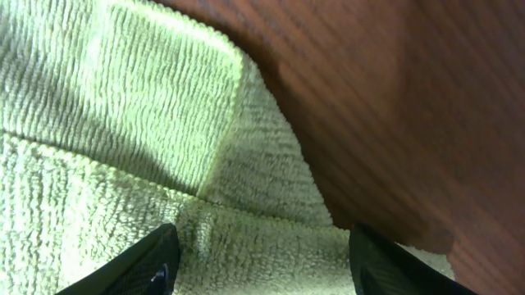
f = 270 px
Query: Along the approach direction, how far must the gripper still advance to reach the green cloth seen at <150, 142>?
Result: 0.015 m.
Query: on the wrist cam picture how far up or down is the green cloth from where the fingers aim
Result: 0.032 m up.
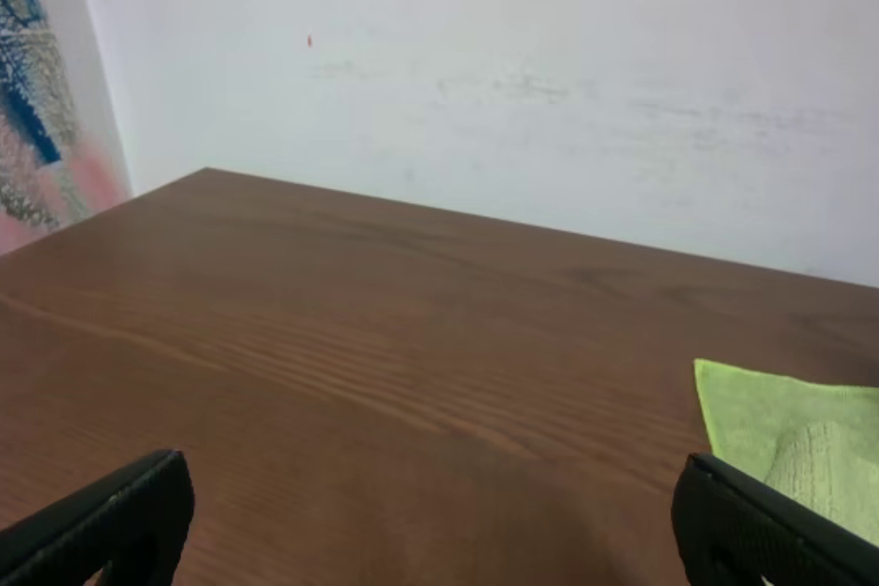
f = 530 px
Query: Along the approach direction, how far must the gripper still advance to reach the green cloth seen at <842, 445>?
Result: 0.191 m.
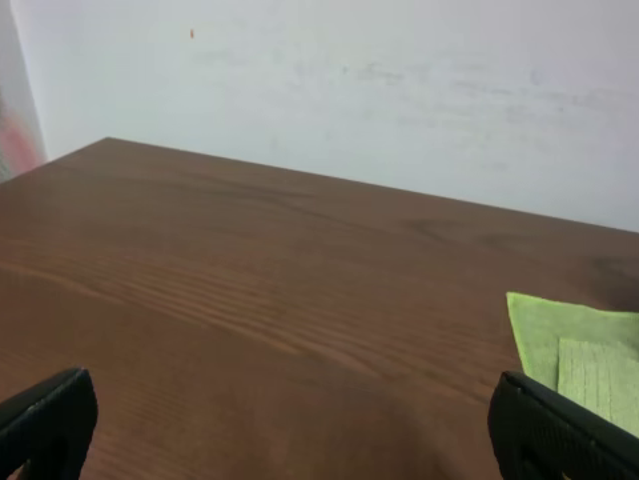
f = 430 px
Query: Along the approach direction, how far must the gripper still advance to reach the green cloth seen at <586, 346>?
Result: 0.210 m.
